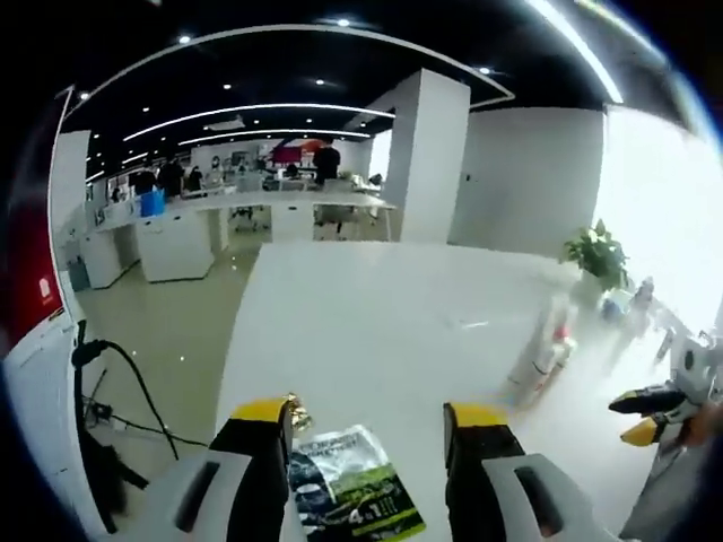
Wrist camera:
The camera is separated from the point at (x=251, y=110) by 342.1 cm.
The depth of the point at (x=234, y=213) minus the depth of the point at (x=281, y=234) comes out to 226.8 cm.
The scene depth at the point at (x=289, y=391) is 31.1 cm.
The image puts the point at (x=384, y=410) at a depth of 30.3 cm.
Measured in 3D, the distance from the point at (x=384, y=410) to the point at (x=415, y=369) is 10.0 cm.
